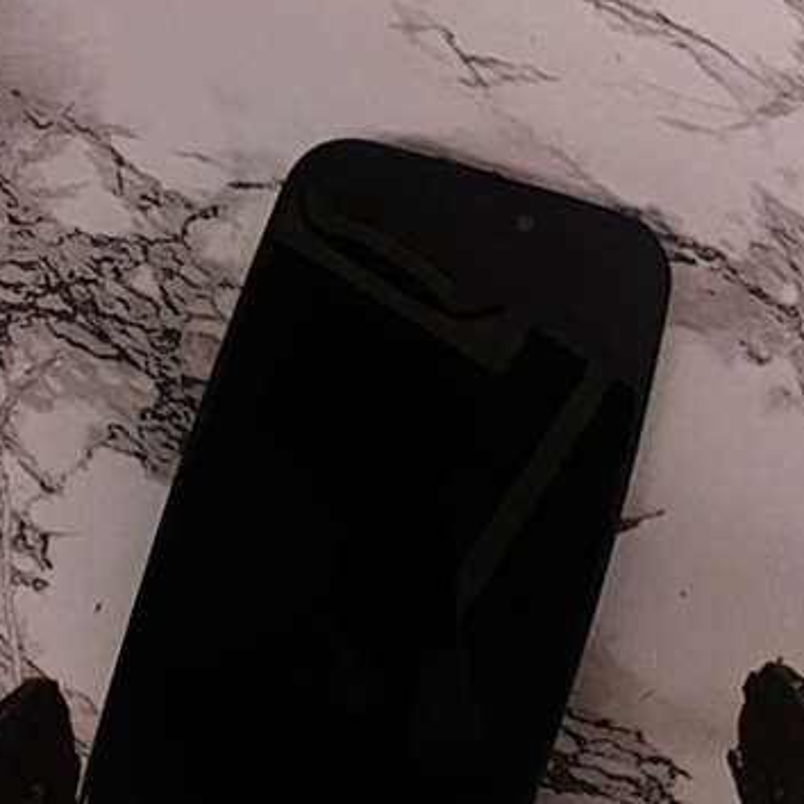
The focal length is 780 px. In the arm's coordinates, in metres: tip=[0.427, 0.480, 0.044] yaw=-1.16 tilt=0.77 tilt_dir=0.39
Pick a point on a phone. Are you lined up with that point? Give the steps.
Phone: pixel (398, 523)
Where the gripper would land, going straight down: (406, 707)
Offset right in the image ≈ 0.000 m
Offset up in the image ≈ 0.030 m
Image right, in the arm's axes = (cos(yaw), sin(yaw)) = (cos(-1.16), sin(-1.16)) = (0.399, -0.917)
Image up, in the arm's axes = (-sin(yaw), cos(yaw)) = (0.917, 0.399)
Move = offset right × image right + offset up × image up = 0.000 × (0.399, -0.917) + 0.030 × (0.917, 0.399) = (0.028, 0.012) m
Target = tip + move = (0.427, 0.480) + (0.028, 0.012) = (0.455, 0.492) m
Distance to move = √(0.028² + 0.012²) = 0.030 m
Lined up (within 0.02 m)? 0.030 ≥ 0.02, so no
